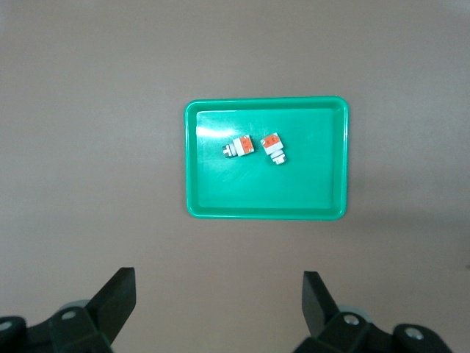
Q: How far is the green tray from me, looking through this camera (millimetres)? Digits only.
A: 628
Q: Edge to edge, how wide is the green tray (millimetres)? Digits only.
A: 336
